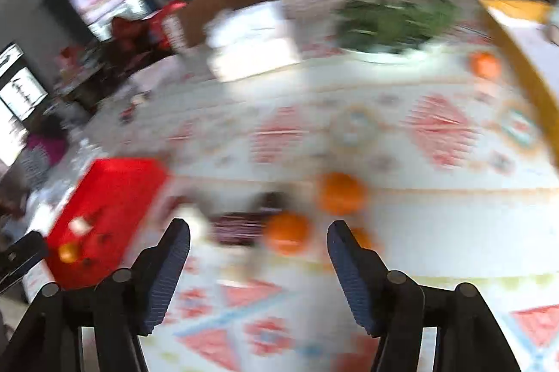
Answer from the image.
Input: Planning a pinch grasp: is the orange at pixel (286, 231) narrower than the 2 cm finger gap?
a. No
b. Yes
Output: a
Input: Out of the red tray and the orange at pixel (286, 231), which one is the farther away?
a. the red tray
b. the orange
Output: a
